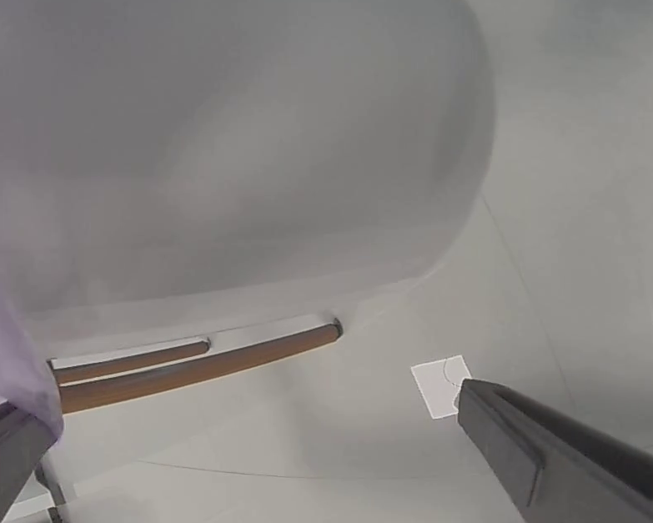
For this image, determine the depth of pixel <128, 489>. Around 1528 millimeters.
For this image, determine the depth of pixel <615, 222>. Around 369 millimeters.
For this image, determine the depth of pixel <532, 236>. Around 428 millimeters.
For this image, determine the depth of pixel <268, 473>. Around 823 millimeters.
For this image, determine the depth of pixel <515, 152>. Around 419 millimeters.
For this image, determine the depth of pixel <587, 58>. Around 348 millimeters.
